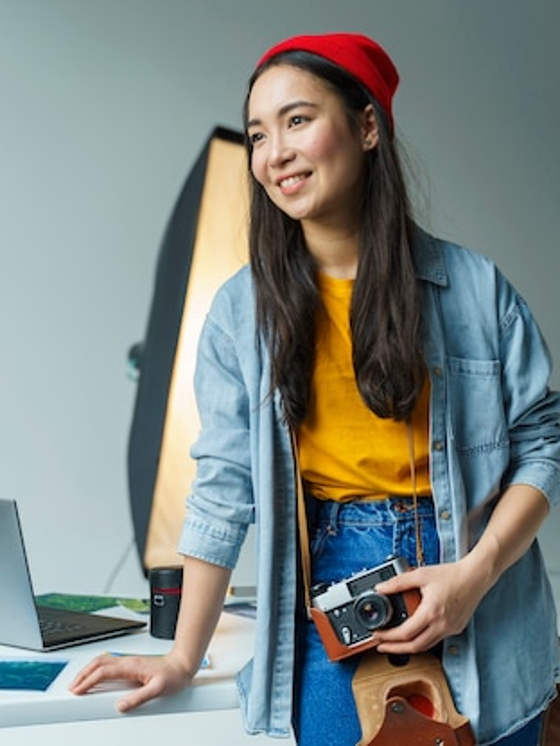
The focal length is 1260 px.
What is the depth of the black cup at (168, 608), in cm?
182.5
